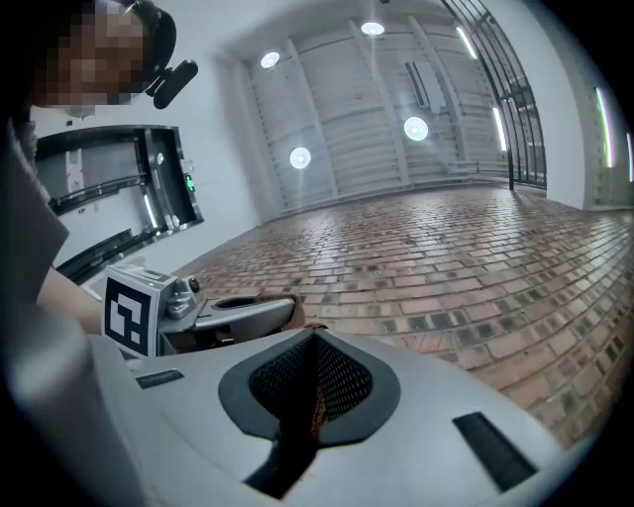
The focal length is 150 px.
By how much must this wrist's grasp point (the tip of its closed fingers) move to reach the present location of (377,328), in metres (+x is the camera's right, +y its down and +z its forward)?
(0.169, 0.151, 0.250)

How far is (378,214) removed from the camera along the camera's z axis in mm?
1500

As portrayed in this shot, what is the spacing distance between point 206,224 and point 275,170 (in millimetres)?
2826

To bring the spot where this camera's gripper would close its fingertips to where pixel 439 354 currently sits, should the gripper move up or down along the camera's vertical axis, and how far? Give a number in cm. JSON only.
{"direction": "down", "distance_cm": 17.3}

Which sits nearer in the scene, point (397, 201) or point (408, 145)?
point (397, 201)

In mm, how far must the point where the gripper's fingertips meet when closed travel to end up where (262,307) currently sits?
61

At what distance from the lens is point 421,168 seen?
320.8 centimetres

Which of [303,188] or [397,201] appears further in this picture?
[303,188]

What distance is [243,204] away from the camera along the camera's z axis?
3.352m

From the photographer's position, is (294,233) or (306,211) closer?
(294,233)

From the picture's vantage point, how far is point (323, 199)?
4.191 m

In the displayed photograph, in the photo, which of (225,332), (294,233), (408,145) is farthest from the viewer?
(408,145)

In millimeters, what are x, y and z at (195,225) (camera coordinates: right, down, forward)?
(-2157, -474, 2207)

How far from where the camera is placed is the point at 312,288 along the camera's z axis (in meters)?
0.605

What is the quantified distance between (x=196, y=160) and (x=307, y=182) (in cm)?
286.6

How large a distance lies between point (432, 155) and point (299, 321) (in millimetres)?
4949

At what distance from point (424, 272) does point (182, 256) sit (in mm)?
2955

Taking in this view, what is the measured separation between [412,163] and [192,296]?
15.558 feet

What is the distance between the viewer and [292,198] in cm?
442.6

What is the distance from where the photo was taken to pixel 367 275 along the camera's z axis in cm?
58.6

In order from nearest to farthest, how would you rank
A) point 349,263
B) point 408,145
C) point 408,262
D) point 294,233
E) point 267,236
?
point 408,262 < point 349,263 < point 294,233 < point 267,236 < point 408,145

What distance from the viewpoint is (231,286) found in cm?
81.0

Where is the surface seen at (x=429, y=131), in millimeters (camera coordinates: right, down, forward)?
(2972, -3196, 2730)

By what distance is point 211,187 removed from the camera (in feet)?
8.289

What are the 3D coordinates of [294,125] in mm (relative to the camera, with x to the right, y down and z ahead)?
(-649, -3696, 3560)

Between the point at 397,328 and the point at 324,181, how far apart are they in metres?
4.283

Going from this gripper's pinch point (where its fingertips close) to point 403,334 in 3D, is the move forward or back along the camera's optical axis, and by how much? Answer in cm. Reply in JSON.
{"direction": "forward", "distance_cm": 20.9}
